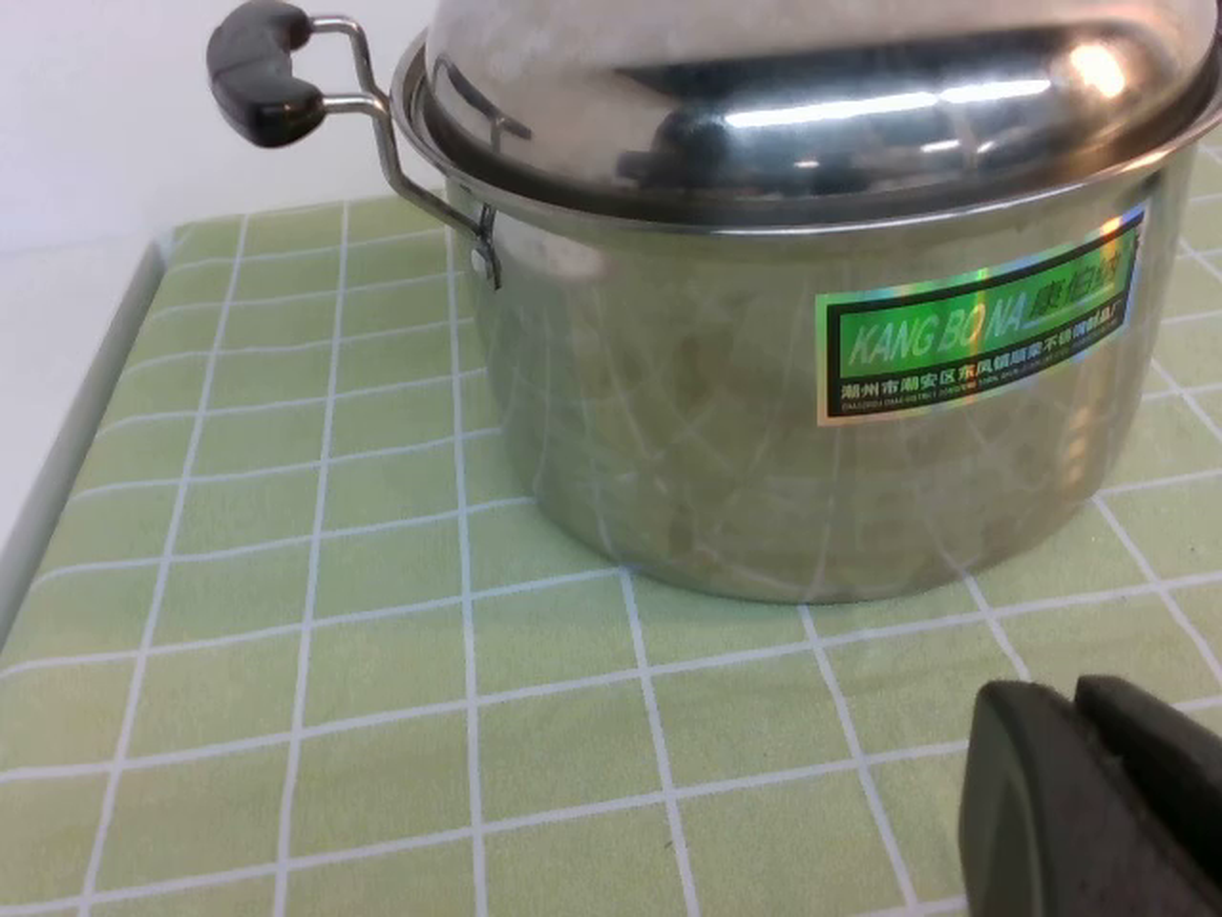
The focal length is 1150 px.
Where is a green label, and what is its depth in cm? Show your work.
Position in the image: (984, 316)
Edge pixels: (817, 369), (1134, 278)
Span in the image = sqrt((1134 - 817)**2 + (369 - 278)**2) = 330 px
True span ~ 8.0 cm
Depth = focal length * true span / span in the image = 1150 * 8.0 / 330 = 27.9 cm
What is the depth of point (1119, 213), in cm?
25.6
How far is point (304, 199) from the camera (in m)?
0.581
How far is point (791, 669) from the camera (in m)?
0.319
